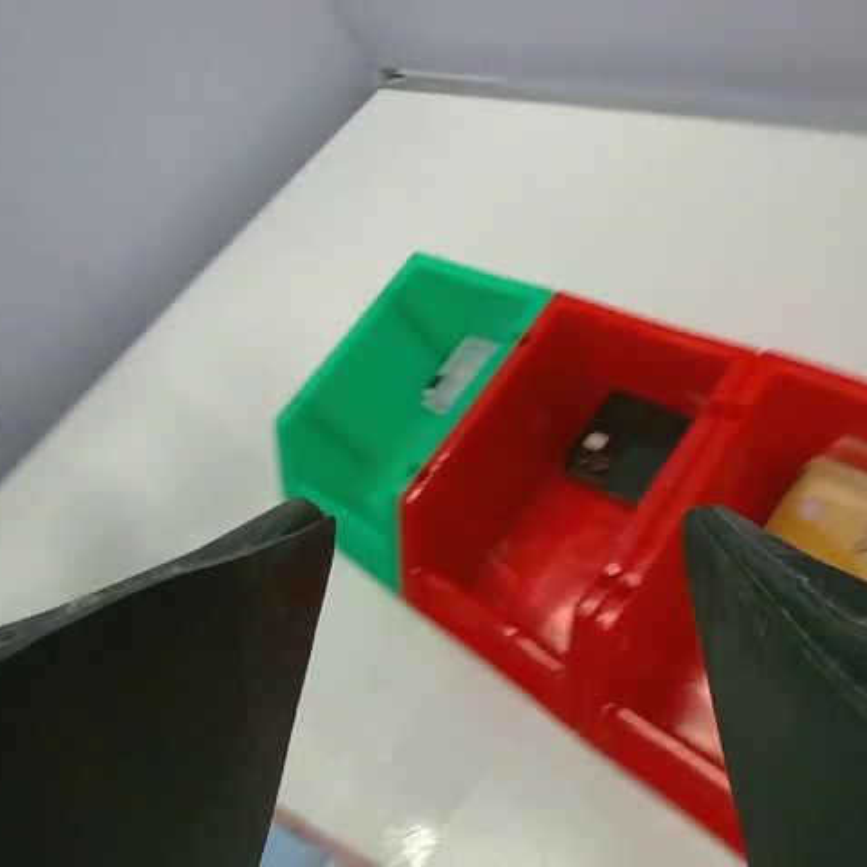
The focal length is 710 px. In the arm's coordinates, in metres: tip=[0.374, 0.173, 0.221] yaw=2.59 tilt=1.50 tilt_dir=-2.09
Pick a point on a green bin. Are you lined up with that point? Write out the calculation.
Green bin: pixel (333, 452)
Where the gripper would land if it went straight down: (694, 734)
Offset right in the picture ~ -0.200 m
Offset up in the picture ~ 0.180 m
Picture right, in the arm's axes = (cos(yaw), sin(yaw)) = (cos(2.59), sin(2.59)) = (-0.852, 0.524)
Picture up, in the arm's axes = (-sin(yaw), cos(yaw)) = (-0.524, -0.852)
Move = offset right * picture right + offset up * picture up = -0.200 * (-0.852, 0.524) + 0.180 * (-0.524, -0.852) = (0.076, -0.258) m
Target = tip + move = (0.374, 0.173) + (0.076, -0.258) = (0.450, -0.085) m
Length of the move = sqrt(0.076**2 + (-0.258)**2) = 0.269 m
Lined up (within 0.02 m)? 0.269 >= 0.02, so no
